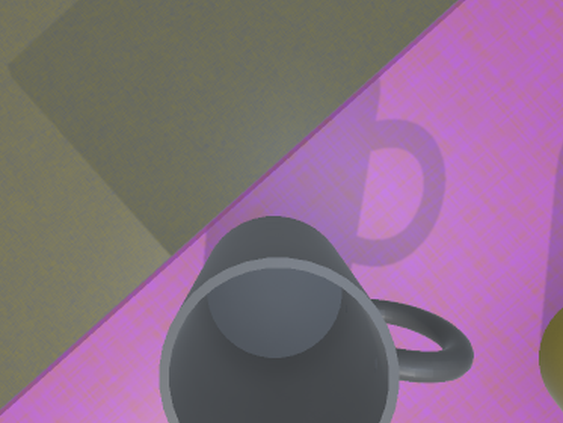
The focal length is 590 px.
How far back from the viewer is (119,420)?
29.6 centimetres

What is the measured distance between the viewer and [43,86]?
1124 millimetres

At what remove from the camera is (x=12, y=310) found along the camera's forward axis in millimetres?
1168

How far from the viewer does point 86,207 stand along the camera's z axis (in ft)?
3.776

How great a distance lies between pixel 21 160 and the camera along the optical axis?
1138 mm

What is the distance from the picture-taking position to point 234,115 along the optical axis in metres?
1.140

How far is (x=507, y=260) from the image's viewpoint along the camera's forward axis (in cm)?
29.2

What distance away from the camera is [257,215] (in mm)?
287
